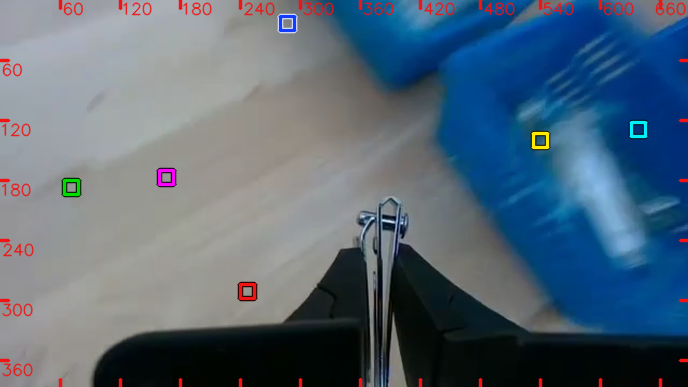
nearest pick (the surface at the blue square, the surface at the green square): the surface at the green square
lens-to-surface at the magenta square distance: 17.8 cm
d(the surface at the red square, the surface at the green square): 10.2 cm
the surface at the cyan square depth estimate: 19.5 cm
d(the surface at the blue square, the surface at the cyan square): 21.7 cm
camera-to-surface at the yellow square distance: 21.3 cm
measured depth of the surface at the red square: 16.6 cm
